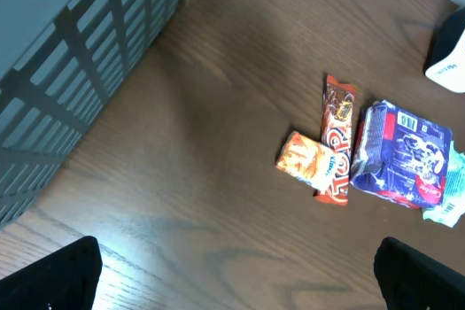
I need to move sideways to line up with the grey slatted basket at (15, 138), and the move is 13.5 centimetres to the left.
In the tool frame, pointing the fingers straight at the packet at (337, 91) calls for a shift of 14.2 centimetres to the right and 3.1 centimetres down.
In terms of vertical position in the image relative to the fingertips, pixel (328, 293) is further down.
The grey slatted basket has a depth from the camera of 17.4 centimetres.
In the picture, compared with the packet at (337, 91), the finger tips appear lower.
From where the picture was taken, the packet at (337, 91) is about 40.5 centimetres away.
